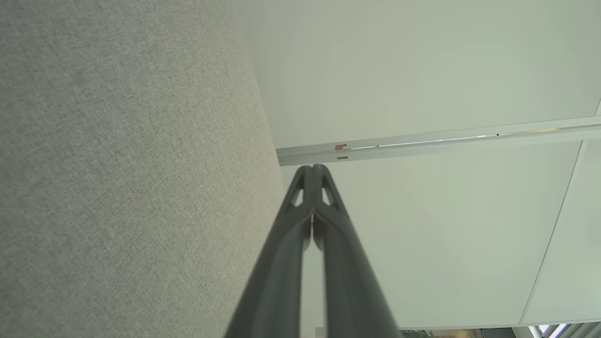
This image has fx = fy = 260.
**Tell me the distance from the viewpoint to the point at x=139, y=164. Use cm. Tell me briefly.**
18.3 cm, roughly.

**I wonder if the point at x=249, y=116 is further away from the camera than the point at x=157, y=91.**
Yes.

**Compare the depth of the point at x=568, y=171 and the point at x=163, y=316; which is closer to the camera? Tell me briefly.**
The point at x=163, y=316 is the nearer one.

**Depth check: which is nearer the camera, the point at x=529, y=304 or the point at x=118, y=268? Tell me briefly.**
The point at x=118, y=268 is in front.

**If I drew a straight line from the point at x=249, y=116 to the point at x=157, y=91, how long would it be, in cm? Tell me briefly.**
approx 17.7 cm

